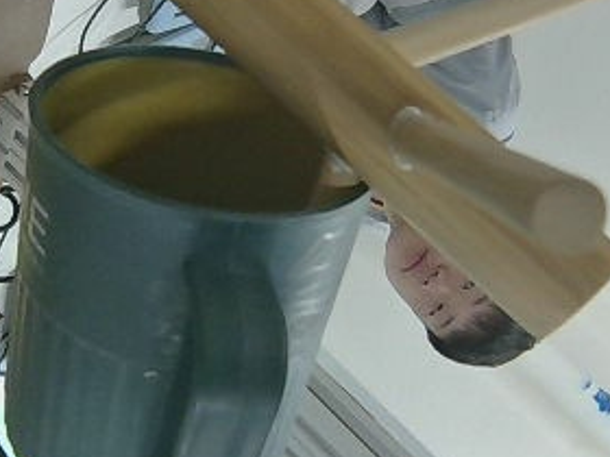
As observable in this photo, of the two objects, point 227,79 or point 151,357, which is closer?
point 151,357

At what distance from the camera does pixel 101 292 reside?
0.206 m

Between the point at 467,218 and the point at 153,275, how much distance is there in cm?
6.2

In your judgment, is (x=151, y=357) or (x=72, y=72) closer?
(x=151, y=357)

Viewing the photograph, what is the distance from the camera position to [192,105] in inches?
10.04

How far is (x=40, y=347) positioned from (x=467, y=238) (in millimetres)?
97

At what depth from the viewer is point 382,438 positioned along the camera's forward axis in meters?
0.604

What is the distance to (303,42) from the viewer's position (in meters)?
0.205

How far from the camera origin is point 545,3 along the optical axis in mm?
237

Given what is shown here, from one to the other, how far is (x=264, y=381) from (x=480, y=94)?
1346 mm

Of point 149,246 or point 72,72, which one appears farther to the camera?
point 72,72

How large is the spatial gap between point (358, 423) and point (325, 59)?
42.5cm

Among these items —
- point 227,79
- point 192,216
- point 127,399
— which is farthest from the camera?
point 227,79

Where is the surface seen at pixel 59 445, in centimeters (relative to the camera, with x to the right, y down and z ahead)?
(-5.6, 5.0, 23.1)

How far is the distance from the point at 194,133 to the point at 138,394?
74mm

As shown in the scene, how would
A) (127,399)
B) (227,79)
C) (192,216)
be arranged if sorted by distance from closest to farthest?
(192,216) < (127,399) < (227,79)

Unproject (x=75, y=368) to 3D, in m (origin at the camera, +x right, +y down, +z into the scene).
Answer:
(-0.050, 0.031, 0.218)

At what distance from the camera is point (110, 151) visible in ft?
0.834

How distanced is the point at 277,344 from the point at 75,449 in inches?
2.62

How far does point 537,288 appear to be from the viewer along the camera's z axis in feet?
0.658

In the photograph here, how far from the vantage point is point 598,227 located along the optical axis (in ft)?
0.413

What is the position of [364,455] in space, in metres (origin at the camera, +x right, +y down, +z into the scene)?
(0.033, 0.131, 0.598)

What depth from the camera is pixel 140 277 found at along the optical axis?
201 mm
